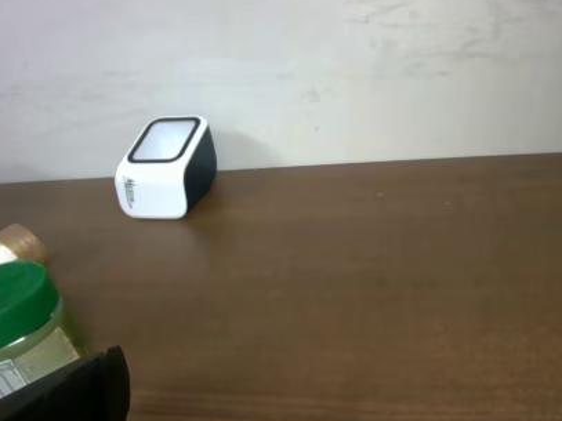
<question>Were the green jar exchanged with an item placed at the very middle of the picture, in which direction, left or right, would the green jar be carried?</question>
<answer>right</answer>
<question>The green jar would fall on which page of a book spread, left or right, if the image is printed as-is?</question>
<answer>left</answer>
